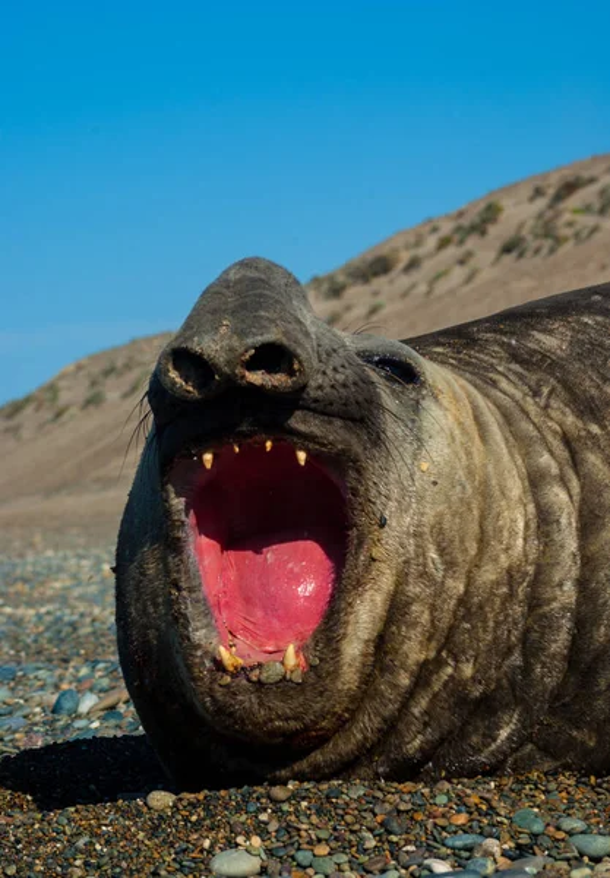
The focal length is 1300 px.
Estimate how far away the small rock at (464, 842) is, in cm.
391.8
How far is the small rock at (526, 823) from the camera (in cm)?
406.2
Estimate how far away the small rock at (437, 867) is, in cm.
377.1
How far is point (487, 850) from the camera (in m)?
3.87
